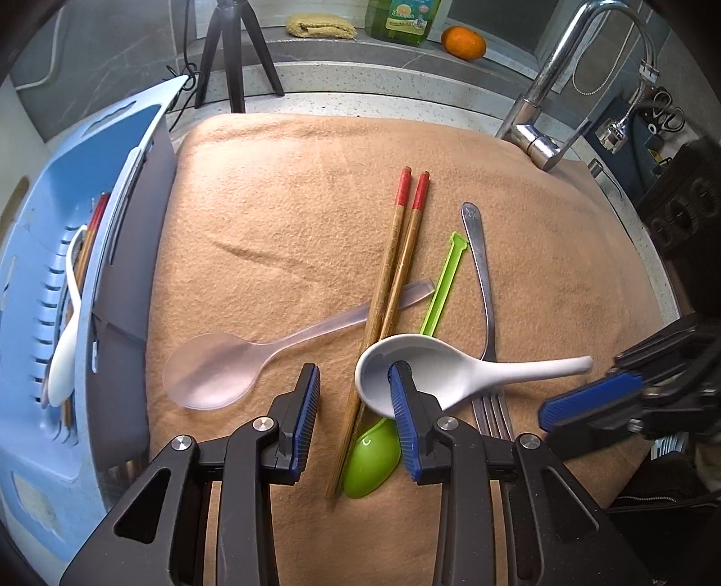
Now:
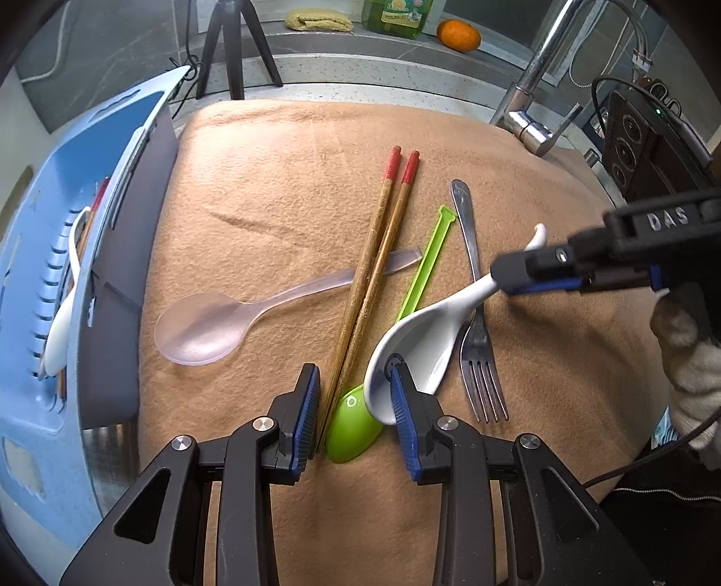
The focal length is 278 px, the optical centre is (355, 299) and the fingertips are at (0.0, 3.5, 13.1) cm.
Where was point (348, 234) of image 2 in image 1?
[360, 266]
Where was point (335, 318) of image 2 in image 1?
[348, 357]
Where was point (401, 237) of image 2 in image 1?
[413, 269]
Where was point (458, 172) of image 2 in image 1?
[469, 193]
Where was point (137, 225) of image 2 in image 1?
[136, 256]
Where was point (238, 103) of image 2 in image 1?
[238, 117]
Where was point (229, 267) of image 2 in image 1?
[236, 303]
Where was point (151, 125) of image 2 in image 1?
[148, 144]
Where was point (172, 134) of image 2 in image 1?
[170, 148]
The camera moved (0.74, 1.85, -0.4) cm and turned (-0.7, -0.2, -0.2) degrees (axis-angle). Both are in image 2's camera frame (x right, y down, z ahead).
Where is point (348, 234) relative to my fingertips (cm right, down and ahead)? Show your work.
Same point in image 1: (360, 266)
Lens distortion: small
Without the rotation = (360, 266) rotated by (0.7, 0.2, 0.2) degrees = (361, 263)
Disparity in y = 263 − 234 = 29 px
Pixels from centre = 263 − 299 = -36 px
Depth = (focal length × move down − pixels from centre × move ahead) / disparity = (278 × 1.85 − (-36) × (-0.4)) / 29 = (514.3 − 14.4) / 29 = 499.9 / 29 = 17.2 cm
Right of the camera = (x − centre x) × depth / focal length = (348 − 355) × 17.2 / 278 = -0.4 cm
Down from the camera = (y − centre y) × depth / focal length = (234 − 299) × 17.2 / 278 = -4.0 cm
Offset = (right, down, depth) − fingertips = (-0.4, -4.0, 17.2) − (0.0, 3.5, 13.1) = (-0.4, -7.5, 4.1) cm
Between the fingers? no
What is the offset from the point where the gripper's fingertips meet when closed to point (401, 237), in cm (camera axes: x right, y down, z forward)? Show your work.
Same point in image 1: (413, 269)
Lens distortion: small
Without the rotation = (413, 269) rotated by (0.7, 0.2, 0.2) degrees = (414, 266)
Disparity in y = 266 − 237 = 29 px
Pixels from centre = 266 − 299 = -33 px
Depth = (focal length × move down − pixels from centre × move ahead) / disparity = (278 × 1.85 − (-33) × (-0.4)) / 29 = (514.3 − 13.2) / 29 = 501.1 / 29 = 17.3 cm
Right of the camera = (x − centre x) × depth / focal length = (401 − 355) × 17.3 / 278 = 2.9 cm
Down from the camera = (y − centre y) × depth / focal length = (237 − 299) × 17.3 / 278 = -3.9 cm
Offset = (right, down, depth) − fingertips = (2.9, -3.9, 17.3) − (0.0, 3.5, 13.1) = (2.9, -7.4, 4.2) cm
Between the fingers? no
